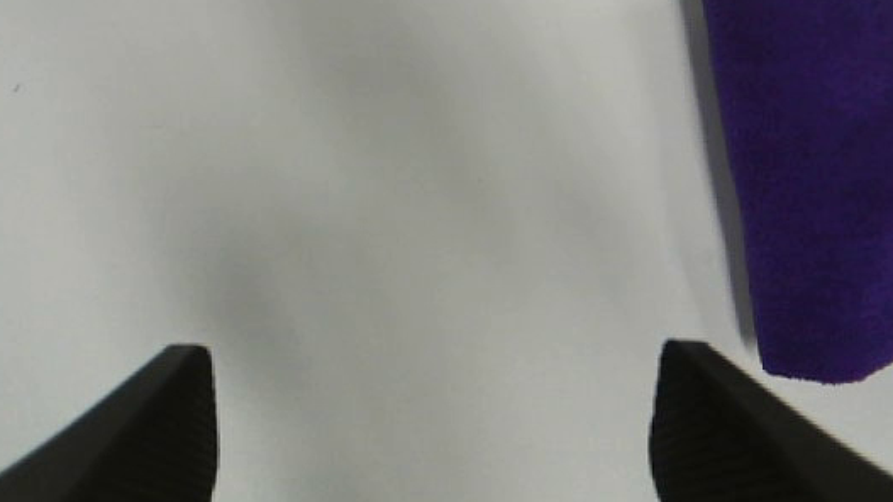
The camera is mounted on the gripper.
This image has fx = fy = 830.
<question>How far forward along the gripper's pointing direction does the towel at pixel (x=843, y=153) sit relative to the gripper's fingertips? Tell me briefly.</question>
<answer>Close to 14.9 cm.</answer>
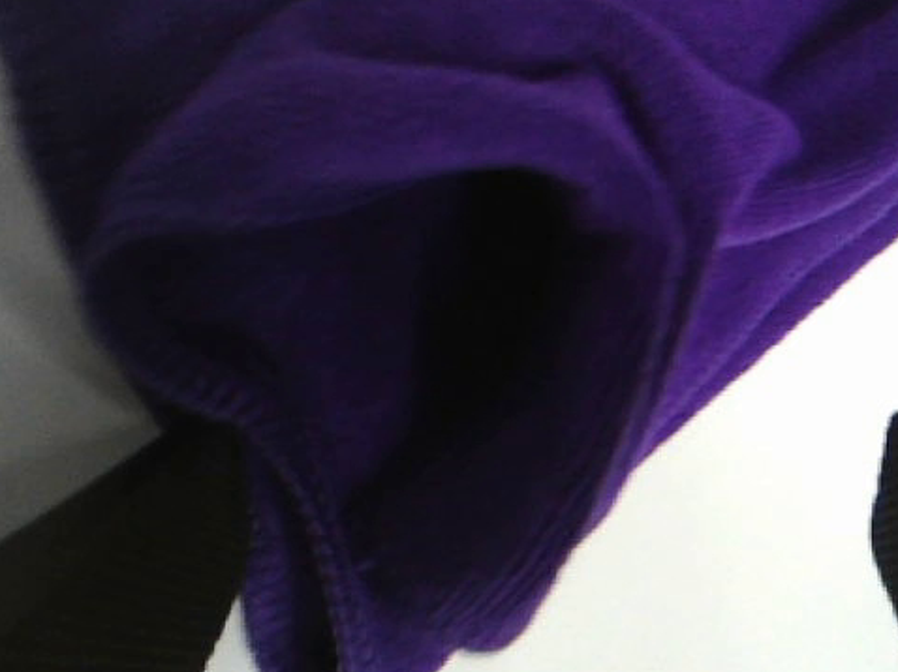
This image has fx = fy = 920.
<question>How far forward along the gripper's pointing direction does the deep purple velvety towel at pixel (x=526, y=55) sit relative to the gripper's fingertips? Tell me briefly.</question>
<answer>Close to 3.1 cm.</answer>
